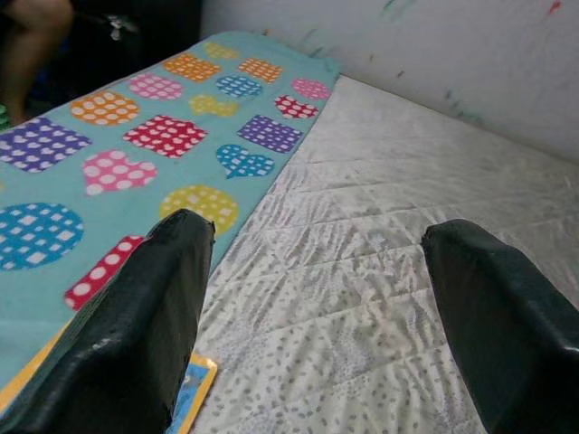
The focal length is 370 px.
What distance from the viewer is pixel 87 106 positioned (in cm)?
74.9

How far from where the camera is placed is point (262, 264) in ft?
1.850

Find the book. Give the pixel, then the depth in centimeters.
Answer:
(194,380), 40.7 centimeters

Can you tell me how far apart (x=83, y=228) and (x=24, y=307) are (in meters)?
0.139

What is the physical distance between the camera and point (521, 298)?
6.4 centimetres

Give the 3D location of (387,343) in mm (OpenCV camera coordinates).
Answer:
(138, 179, 517)

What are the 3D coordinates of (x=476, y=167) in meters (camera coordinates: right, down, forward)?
(0.511, -0.131, 1.006)

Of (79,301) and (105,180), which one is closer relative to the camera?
(79,301)

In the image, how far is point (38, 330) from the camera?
0.402 m

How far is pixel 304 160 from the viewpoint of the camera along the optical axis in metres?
0.811

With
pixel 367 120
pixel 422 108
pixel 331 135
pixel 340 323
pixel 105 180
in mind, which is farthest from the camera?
pixel 422 108

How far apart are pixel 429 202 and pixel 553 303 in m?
0.799

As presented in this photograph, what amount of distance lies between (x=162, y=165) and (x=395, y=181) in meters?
0.505

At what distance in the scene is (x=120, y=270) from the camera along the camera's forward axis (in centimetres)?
6.8

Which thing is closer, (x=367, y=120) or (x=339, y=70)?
(x=367, y=120)

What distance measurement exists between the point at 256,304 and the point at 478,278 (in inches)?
17.95

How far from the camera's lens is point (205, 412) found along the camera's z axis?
0.391m

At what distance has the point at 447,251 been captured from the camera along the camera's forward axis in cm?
9.0
